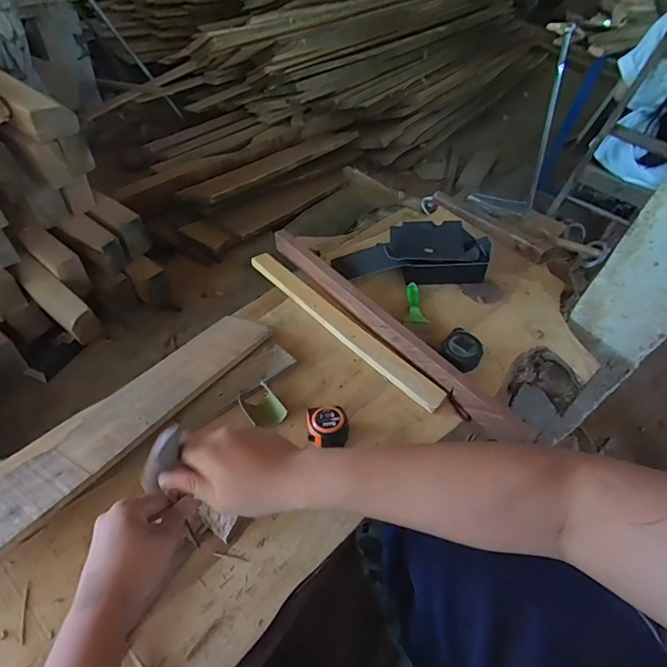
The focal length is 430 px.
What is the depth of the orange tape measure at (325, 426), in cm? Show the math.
Edge pixels: (306, 426), (349, 426)
Actual size ≈ 6.8 cm
Apparent size = 349 - 306 = 43 px
Depth = focal length * actual size / apparent size = 430 * 6.8 / 43 = 68.0 cm
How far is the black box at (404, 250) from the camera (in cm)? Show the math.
Edge pixels: (332, 259), (489, 258)
Actual size ≈ 38.2 cm
Apparent size = sqrt((489 - 332)^2 + (259 - 258)^2) = 157 px
Depth = focal length * actual size / apparent size = 430 * 38.2 / 157 = 104.6 cm
